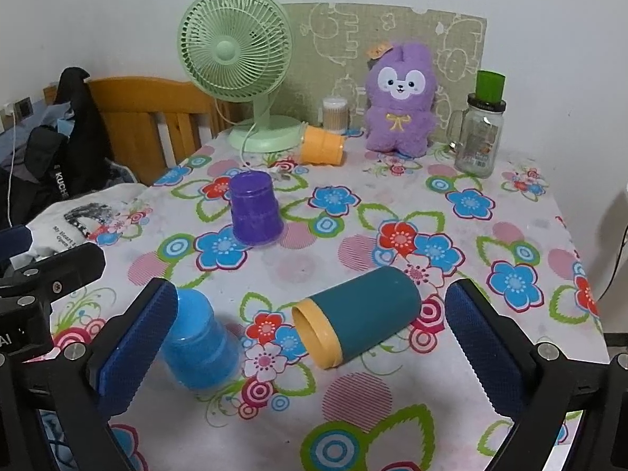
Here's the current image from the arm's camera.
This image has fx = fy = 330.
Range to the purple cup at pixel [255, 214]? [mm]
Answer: 383 millimeters.
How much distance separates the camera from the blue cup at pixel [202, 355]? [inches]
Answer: 8.7 inches.
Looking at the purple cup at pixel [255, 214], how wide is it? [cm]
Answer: 5.9 centimeters.
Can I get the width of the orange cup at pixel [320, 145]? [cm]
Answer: 7.0 centimeters.
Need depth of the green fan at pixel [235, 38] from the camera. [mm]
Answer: 490 millimeters.
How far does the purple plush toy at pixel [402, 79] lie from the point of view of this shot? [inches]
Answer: 22.6 inches.
